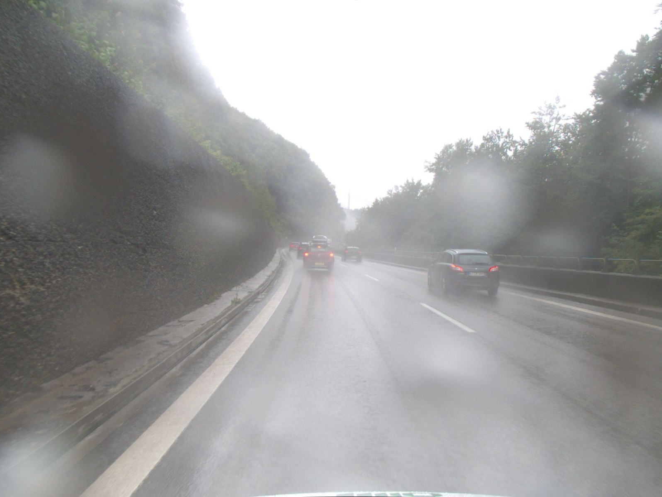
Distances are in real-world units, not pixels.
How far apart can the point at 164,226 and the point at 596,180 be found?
1713 inches

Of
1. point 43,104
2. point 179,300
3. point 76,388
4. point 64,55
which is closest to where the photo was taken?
point 76,388

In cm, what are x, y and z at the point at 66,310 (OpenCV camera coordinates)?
(-290, 64, 743)

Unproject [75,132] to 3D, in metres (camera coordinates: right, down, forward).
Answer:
(-3.47, -1.50, 9.20)

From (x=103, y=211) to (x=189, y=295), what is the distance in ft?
14.3

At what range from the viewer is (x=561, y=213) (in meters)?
53.1

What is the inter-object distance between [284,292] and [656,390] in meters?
14.9

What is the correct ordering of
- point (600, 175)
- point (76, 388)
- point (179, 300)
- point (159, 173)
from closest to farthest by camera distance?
point (76, 388) → point (179, 300) → point (159, 173) → point (600, 175)

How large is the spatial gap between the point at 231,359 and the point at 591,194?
46372mm

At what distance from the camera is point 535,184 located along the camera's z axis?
5551cm

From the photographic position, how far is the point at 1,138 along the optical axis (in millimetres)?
6911

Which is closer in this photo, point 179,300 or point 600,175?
point 179,300

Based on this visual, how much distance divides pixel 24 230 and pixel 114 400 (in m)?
1.97

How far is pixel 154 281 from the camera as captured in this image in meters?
11.2

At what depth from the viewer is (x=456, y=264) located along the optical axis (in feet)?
67.2

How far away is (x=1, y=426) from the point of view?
5266 mm

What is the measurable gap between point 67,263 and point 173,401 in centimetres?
223

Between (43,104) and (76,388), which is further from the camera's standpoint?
(43,104)

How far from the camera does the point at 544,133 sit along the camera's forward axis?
54.4 m

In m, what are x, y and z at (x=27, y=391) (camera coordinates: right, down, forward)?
(-2.70, 1.22, 6.07)

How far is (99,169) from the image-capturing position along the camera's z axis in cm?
995

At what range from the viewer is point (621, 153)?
46167 mm

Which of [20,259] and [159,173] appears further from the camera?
[159,173]
